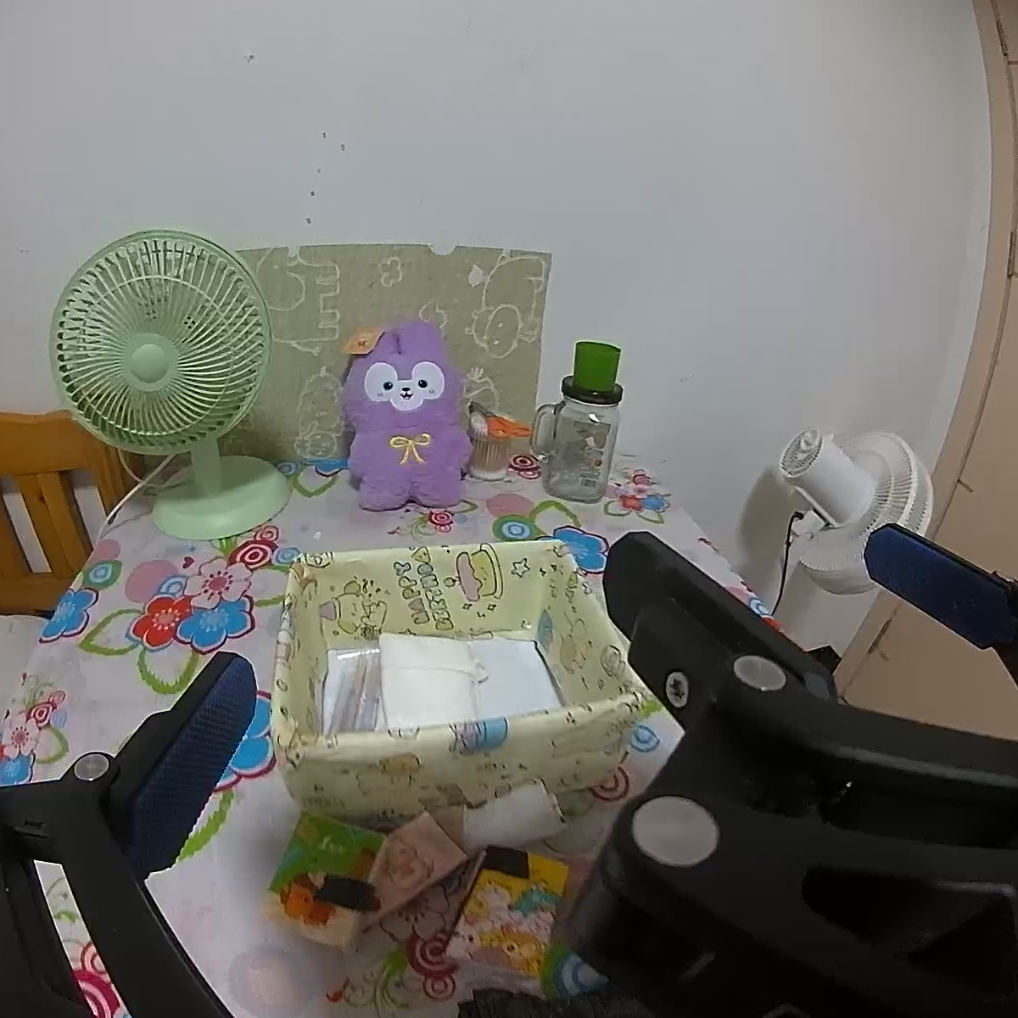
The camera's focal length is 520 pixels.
Input: Were this image turned on its side clockwise, would the green lid be shown below or above the green desk fan?
Output: Below.
Input: Which edge should a side-to-side scan start from, left or right, if the green desk fan is meant to come after the green lid?
Output: Right.
Input: Suppose you list the objects from nearest to farthest relative to the camera. Is the green lid listed earlier than the green desk fan?
Output: No.
Input: If a hand at the photo's centre retreats from the yellow cartoon-print fabric box at 343,598, does it go right or left?
Output: Right.
